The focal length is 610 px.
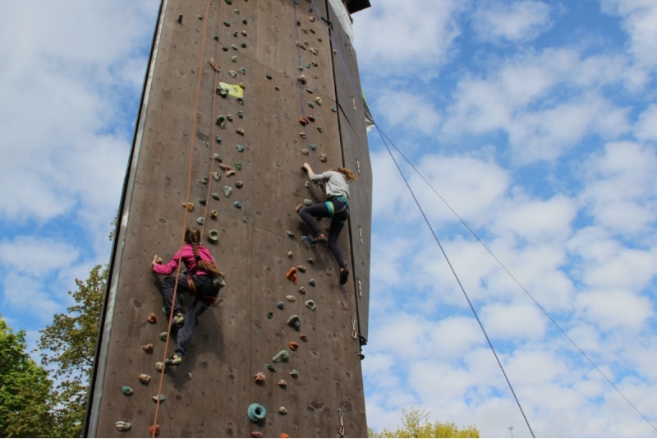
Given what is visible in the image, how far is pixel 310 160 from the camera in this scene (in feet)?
18.7

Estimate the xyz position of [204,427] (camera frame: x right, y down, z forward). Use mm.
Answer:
(-739, 1232, 3645)

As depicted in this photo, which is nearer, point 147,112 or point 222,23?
point 147,112

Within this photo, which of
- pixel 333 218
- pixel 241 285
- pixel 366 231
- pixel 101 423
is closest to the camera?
pixel 101 423

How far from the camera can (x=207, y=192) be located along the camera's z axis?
15.1 feet

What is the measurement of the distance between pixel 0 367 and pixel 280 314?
33.2 ft

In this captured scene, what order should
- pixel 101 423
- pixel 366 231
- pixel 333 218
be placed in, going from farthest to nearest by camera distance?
1. pixel 366 231
2. pixel 333 218
3. pixel 101 423

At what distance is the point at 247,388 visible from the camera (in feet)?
13.1

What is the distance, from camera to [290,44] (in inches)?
257

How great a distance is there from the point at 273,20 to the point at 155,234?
337 cm

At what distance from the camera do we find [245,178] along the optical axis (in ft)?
16.4

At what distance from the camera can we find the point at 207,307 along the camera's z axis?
13.2 feet

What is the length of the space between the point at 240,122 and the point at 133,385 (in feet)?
8.38

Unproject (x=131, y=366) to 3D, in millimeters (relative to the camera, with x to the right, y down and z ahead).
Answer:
(-1146, 854, 3574)

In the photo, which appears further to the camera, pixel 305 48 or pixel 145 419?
pixel 305 48

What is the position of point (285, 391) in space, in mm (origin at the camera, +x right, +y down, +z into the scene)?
(-295, 1176, 4195)

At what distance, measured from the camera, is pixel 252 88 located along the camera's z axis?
569 centimetres

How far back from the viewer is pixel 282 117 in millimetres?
5758

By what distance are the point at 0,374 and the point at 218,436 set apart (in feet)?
33.9

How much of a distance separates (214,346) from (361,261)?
7.32ft

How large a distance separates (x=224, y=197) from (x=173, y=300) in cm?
121

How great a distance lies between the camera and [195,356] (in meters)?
3.87

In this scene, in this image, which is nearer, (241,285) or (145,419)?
(145,419)
